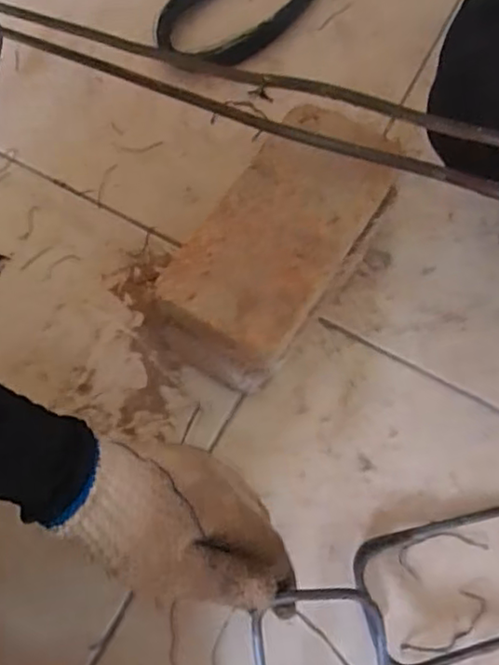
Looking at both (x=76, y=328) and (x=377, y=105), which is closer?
(x=377, y=105)

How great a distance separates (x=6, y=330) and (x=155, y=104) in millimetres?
263

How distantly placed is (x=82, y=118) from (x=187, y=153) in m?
0.119

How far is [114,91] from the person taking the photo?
2.027 feet

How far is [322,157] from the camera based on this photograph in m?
0.477

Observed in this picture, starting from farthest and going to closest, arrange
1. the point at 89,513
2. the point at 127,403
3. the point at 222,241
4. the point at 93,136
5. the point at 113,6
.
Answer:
1. the point at 113,6
2. the point at 93,136
3. the point at 127,403
4. the point at 222,241
5. the point at 89,513

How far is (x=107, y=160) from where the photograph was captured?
59.2cm

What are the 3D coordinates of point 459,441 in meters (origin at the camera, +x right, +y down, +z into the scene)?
(0.164, 0.082, 0.517)

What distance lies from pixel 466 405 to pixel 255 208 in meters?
0.236

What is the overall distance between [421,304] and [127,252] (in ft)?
0.878

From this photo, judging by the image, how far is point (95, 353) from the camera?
537mm

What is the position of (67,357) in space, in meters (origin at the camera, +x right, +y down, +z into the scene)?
(-0.157, 0.020, 0.534)

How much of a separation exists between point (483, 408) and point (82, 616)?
13.66 inches

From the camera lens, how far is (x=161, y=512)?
0.382 meters

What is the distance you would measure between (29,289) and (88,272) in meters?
0.056

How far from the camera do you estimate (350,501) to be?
508mm

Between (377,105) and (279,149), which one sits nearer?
(377,105)

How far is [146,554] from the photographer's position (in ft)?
1.209

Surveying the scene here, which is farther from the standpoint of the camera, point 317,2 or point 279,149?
point 317,2

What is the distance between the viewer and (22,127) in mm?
606

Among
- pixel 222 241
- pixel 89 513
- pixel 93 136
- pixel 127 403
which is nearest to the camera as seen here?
pixel 89 513

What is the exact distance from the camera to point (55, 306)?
0.552m

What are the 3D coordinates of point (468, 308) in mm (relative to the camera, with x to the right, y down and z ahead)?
(189, -23, 552)
